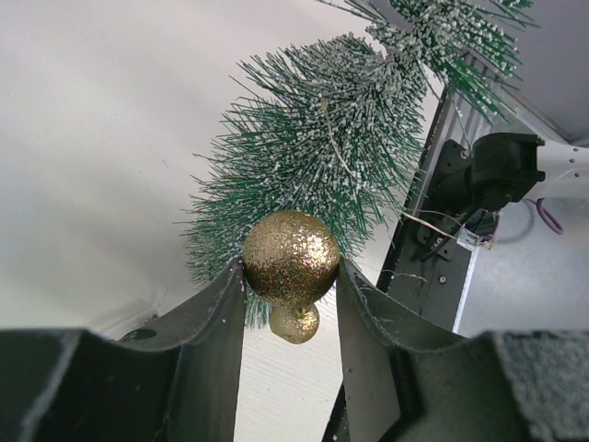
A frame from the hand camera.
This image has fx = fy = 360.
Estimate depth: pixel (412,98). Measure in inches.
5.2 in from the camera.
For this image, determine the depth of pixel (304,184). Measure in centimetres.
Looks like 16.4 cm.
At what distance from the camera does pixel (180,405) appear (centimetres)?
About 6.0 cm.
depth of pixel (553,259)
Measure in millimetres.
The depth is 626 mm.
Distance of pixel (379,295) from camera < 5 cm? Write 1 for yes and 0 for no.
0
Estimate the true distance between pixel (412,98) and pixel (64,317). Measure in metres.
Somewhere around 0.373 m.
